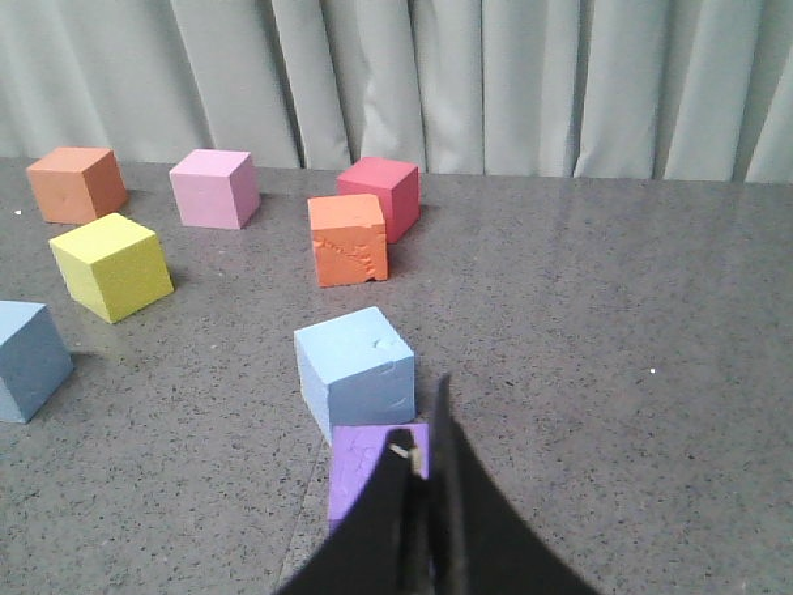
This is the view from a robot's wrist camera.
Prompt: What depth does the camera see the blue block seen at x=35, y=362 at in m? Format: JSON
Response: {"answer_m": 0.452}

Prompt: find the forward offset of the purple cube seen at x=358, y=443 from the fingertips along the tool axis
Answer in m. Format: JSON
Response: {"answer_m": 0.201}

Prompt: how far is the blue block seen at x=35, y=362 off the gripper centerline, left or right in m? Format: JSON Count right as positive.
Response: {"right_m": -0.269}

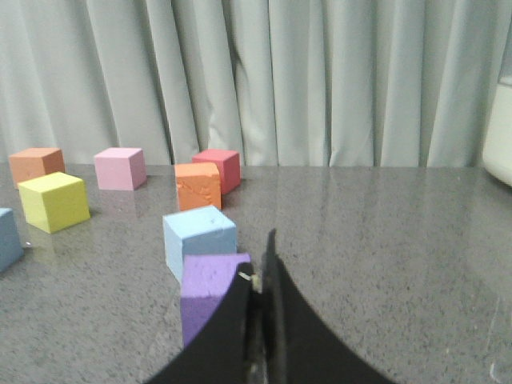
Prompt: What depth does the camera see the purple cube seen at x=209, y=274 at in m? Format: JSON
Response: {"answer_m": 0.327}

Prompt: find the forward offset of the blue block seen at x=200, y=231 from the fingertips along the tool axis
Answer in m. Format: JSON
Response: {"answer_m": 0.258}

Prompt: how far is the purple cube seen at x=209, y=274 off the gripper centerline, left or right in m? Format: JSON Use signs: + is right.
Response: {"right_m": -0.041}

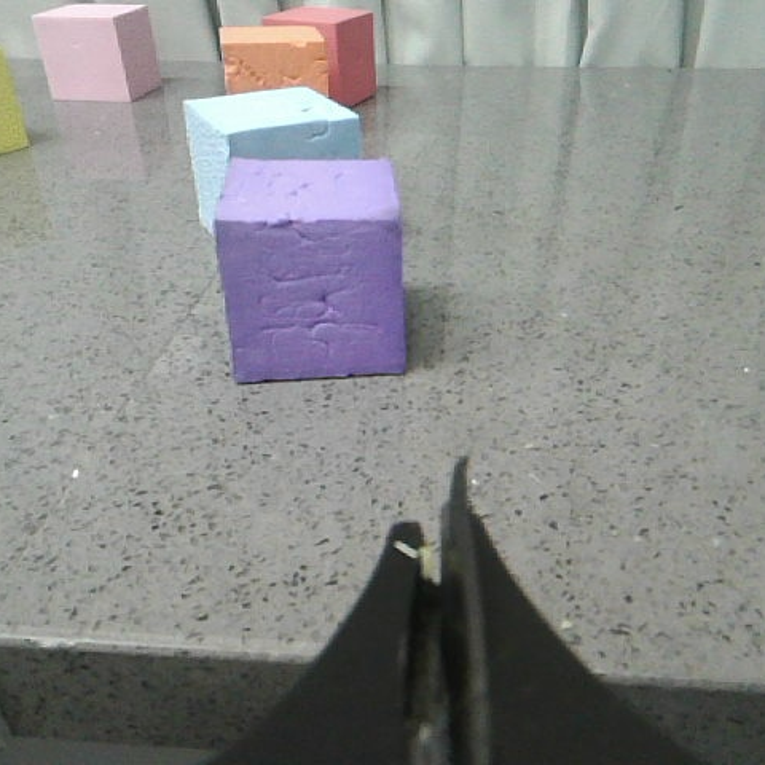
Prompt: What depth does the camera see the blue block seen at x=289, y=123 at in m? Format: JSON
Response: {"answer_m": 0.332}

Prompt: find the forward offset of the purple cube seen at x=306, y=227 from the fingertips along the tool axis
Answer in m. Format: JSON
Response: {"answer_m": 0.145}

Prompt: how far is the purple cube seen at x=306, y=227 off the gripper centerline, left or right in m? Format: JSON Use signs: + is right.
Response: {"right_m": -0.040}

